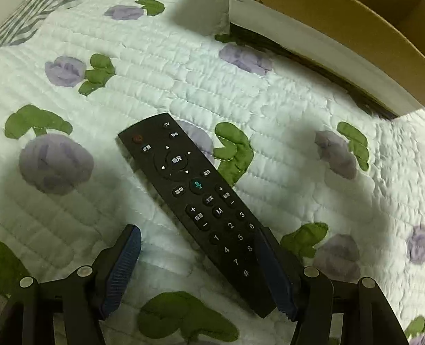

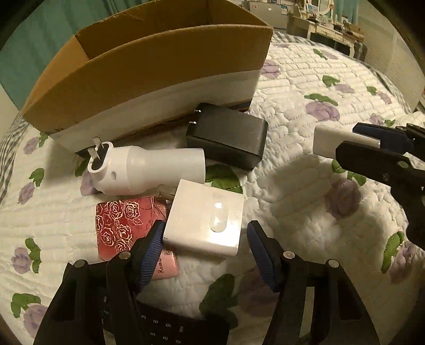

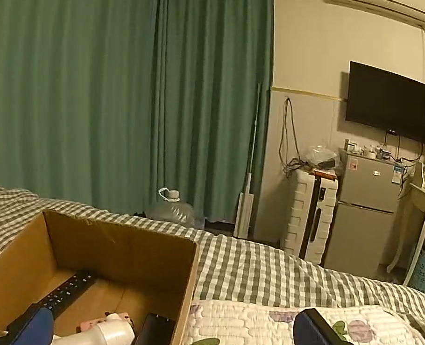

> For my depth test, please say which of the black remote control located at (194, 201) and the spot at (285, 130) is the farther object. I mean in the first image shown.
The spot at (285, 130) is further away.
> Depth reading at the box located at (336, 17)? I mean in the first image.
Roughly 0.108 meters.
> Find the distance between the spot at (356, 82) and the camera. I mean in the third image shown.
Estimated at 1.755 meters.
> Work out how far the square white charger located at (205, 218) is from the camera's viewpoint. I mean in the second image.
The depth is 0.105 meters.
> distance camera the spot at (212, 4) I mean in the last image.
Somewhere near 2.042 meters.
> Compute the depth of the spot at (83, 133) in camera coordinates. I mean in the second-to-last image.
Around 0.112 meters.
